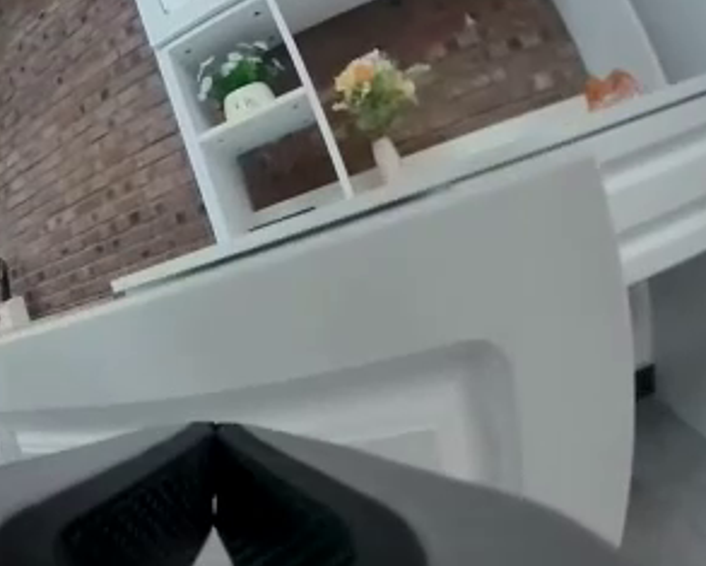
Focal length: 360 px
**Question:** Has pixel (328, 111) got more than 40 cm of space between it and the camera? True or false?
**Answer:** true

**Question:** Has pixel (459, 107) got more than 200 cm of space between it and the camera? True or false?
**Answer:** false

**Question:** Has pixel (427, 80) got more than 210 cm of space between it and the camera? True or false?
**Answer:** false

**Question:** Has pixel (128, 244) got more than 50 cm of space between it and the camera? True or false?
**Answer:** true

**Question:** Has pixel (312, 150) got more than 180 cm of space between it and the camera? True or false?
**Answer:** false

**Question:** Has pixel (275, 150) got more than 200 cm of space between it and the camera? True or false?
**Answer:** false

